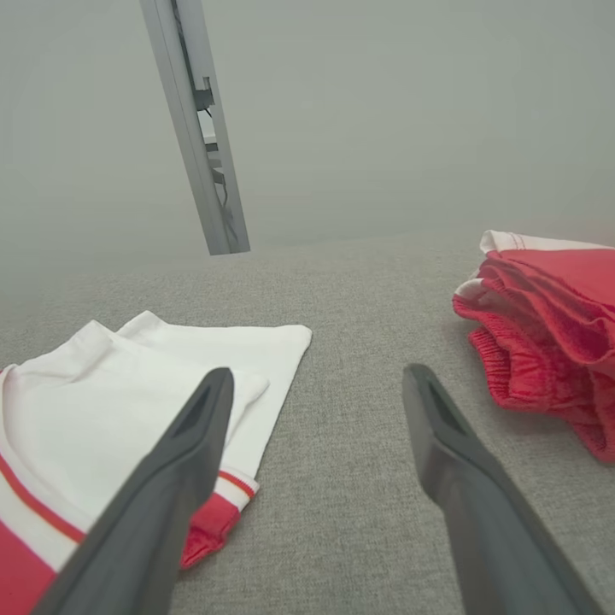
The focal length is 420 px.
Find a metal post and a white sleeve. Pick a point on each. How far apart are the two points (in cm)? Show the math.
Metal post: at (192, 127), depth ~ 60.0 cm
White sleeve: at (150, 393), depth ~ 21.9 cm
Difference across the image ~ 34.2 cm
Depth difference = 60.0 - 21.9 = 38.1 cm
Straight-line distance = sqrt(difference across the image**2 + depth difference**2) = sqrt(34.2**2 + 38.1**2) = 51.2 cm
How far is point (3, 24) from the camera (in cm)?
51.3
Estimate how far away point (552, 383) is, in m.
0.17
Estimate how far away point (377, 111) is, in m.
0.59
